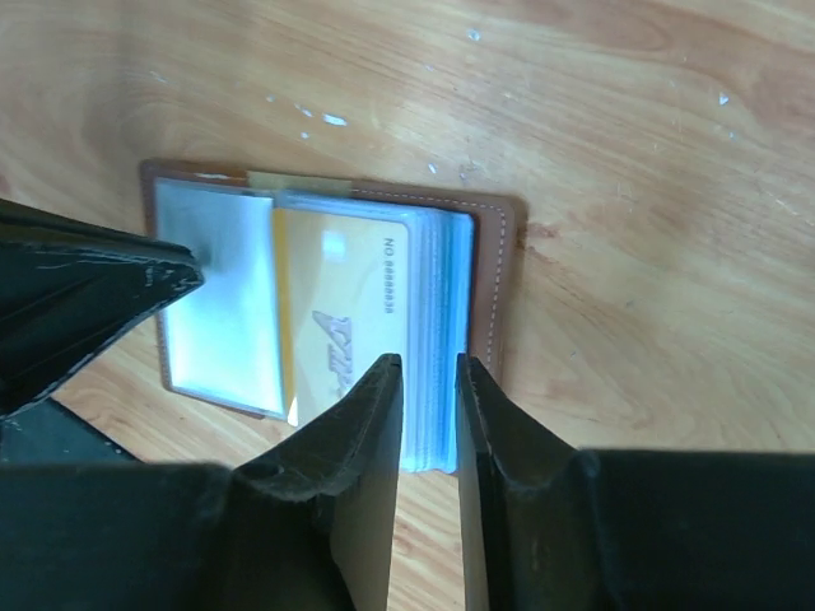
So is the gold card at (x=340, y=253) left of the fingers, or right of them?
left
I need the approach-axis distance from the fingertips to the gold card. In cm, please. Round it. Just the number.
5
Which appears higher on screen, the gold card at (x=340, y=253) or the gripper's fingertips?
the gold card at (x=340, y=253)
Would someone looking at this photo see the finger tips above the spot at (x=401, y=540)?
yes
